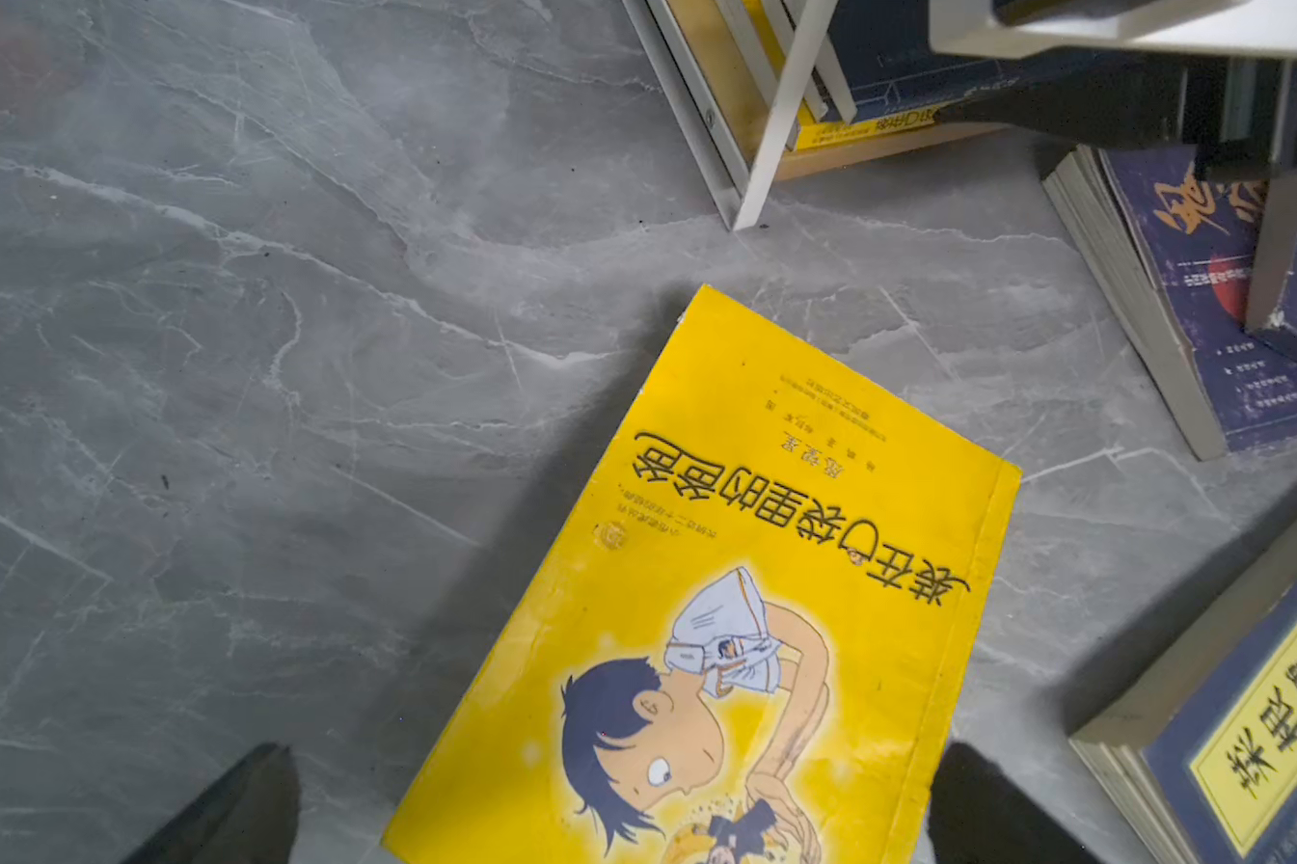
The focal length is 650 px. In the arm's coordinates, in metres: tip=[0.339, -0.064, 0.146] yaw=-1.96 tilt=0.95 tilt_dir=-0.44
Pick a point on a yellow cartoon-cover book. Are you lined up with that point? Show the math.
Yellow cartoon-cover book: pixel (664, 801)
Going straight down, the gripper lands at: (589, 781)
Offset right in the picture ≈ 0.023 m
Offset up in the picture ≈ -0.006 m
Picture right, in the arm's axes = (cos(yaw), sin(yaw)) = (cos(-1.96), sin(-1.96)) = (-0.379, -0.925)
Picture up, in the arm's axes = (-sin(yaw), cos(yaw)) = (0.925, -0.379)
Move = offset right × picture right + offset up × picture up = 0.023 × (-0.379, -0.925) + (-0.006) × (0.925, -0.379) = (-0.014, -0.019) m
New position = tip + move = (0.339, -0.064) + (-0.014, -0.019) = (0.325, -0.083) m
Distance to move = √((-0.014)² + (-0.019)²) = 0.024 m
Lined up (within 0.02 m)? 0.024 ≥ 0.02, so no
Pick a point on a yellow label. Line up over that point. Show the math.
Yellow label: pixel (1282, 725)
Going straight down, the gripper lands at: (589, 781)
Offset right in the picture ≈ 0.236 m
Offset up in the picture ≈ 0.012 m
Picture right, in the arm's axes = (cos(yaw), sin(yaw)) = (cos(-1.96), sin(-1.96)) = (-0.379, -0.925)
Picture up, in the arm's axes = (-sin(yaw), cos(yaw)) = (0.925, -0.379)
Move = offset right × picture right + offset up × picture up = 0.236 × (-0.379, -0.925) + 0.012 × (0.925, -0.379) = (-0.078, -0.223) m
New position = tip + move = (0.339, -0.064) + (-0.078, -0.223) = (0.261, -0.287) m
Distance to move = √((-0.078)² + (-0.223)²) = 0.236 m
Already lined up (within 0.02 m)? 0.236 ≥ 0.02, so no
